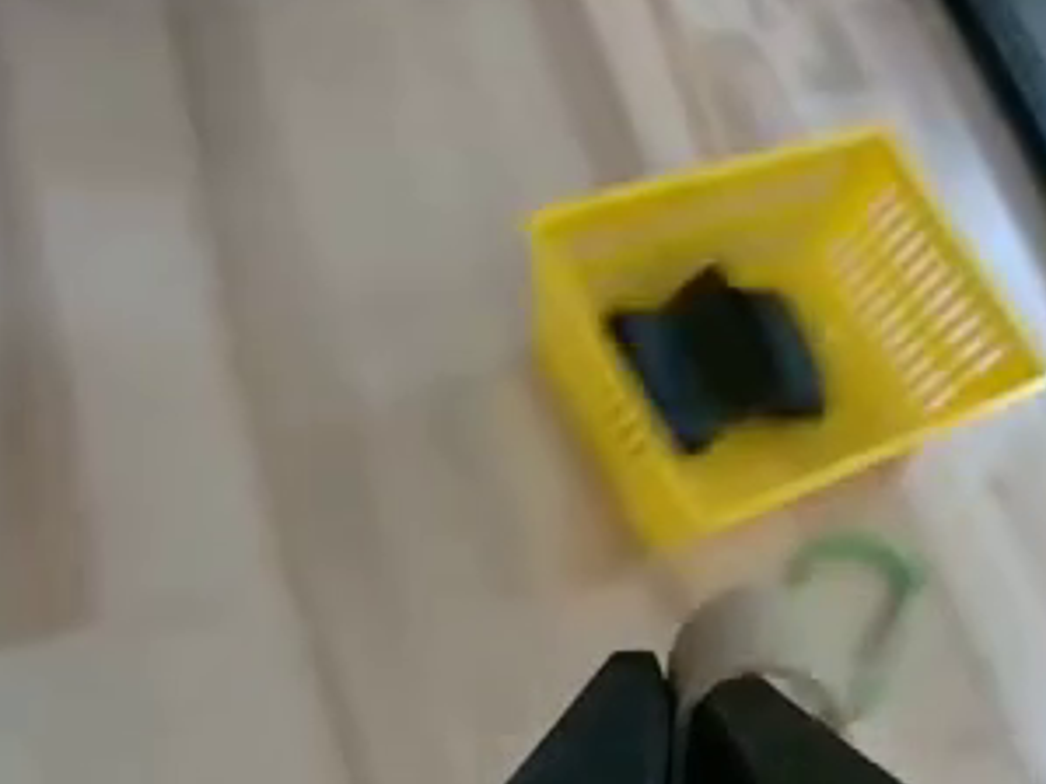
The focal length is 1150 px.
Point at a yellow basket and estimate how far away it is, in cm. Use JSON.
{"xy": [816, 222], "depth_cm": 42.6}
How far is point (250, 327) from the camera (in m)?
0.36
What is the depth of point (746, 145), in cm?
46.0
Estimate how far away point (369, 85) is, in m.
0.42
